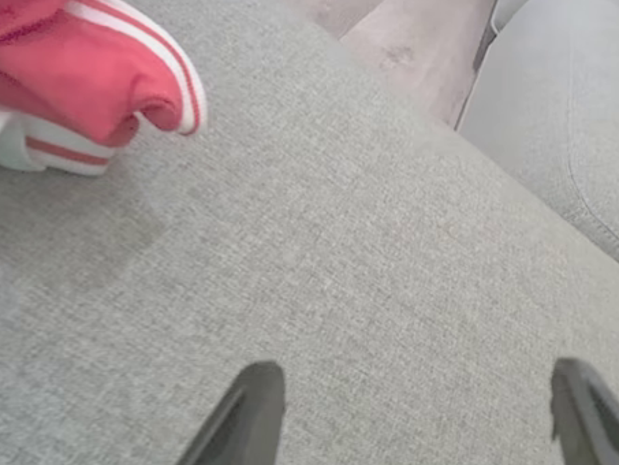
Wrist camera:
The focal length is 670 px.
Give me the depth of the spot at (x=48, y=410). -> 0.145 m
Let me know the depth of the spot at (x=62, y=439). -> 0.142 m
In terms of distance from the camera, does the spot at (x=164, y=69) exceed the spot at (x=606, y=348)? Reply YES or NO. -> NO
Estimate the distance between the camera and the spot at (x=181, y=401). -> 0.159 m
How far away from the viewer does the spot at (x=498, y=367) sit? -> 0.226 m
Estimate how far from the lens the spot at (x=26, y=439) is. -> 0.138 m
